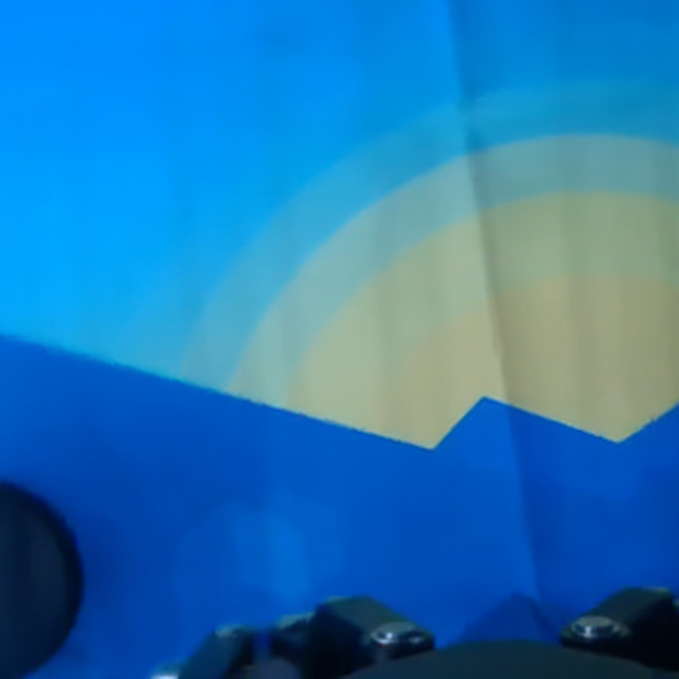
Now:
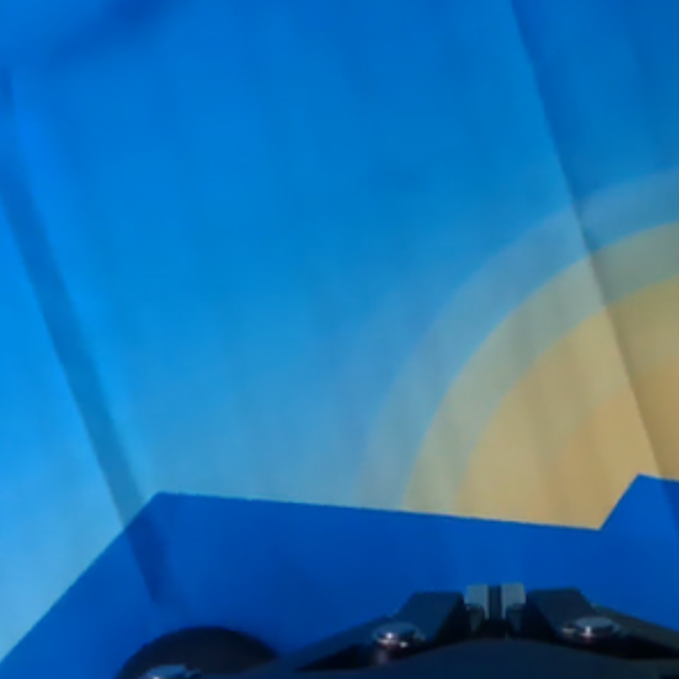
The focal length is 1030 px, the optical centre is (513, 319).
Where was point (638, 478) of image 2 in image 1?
[483, 401]
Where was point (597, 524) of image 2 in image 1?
[432, 443]
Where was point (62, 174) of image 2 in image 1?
out of view
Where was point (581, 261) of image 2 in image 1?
[459, 163]
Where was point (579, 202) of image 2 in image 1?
[463, 99]
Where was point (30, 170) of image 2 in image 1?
out of view
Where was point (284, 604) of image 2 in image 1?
[82, 472]
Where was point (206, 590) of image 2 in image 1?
[3, 442]
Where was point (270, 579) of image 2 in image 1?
[73, 442]
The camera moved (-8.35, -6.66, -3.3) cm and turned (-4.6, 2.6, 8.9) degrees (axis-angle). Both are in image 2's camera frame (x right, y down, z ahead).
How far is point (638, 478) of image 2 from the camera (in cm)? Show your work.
Same point in image 1: (483, 401)
Lens distortion: small
With the camera's turn undone = (483, 401) rotated by (4.6, -2.6, -8.9) degrees = (443, 326)
Shift in x = 443 - 638 = -195 px
Pixels from centre = 443 - 513 = -70 px
Depth = (focal length * move right - pixels from centre * move ahead) / shift = (1030 * (-8.35) - (-70) * (-3.3)) / (-195) = (-8600.5 - 231) / (-195) = -8831.5 / (-195) = 45.3 cm
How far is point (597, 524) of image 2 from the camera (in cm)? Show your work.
Same point in image 1: (432, 443)
Lens distortion: small
With the camera's turn undone = (432, 443) rotated by (4.6, -2.6, -8.9) degrees = (399, 375)
Shift in x = 399 - 597 = -198 px
Pixels from centre = 399 - 513 = -114 px
Depth = (focal length * move right - pixels from centre * move ahead) / shift = (1030 * (-8.35) - (-114) * (-3.3)) / (-198) = (-8600.5 - 376.2) / (-198) = -8976.7 / (-198) = 45.3 cm
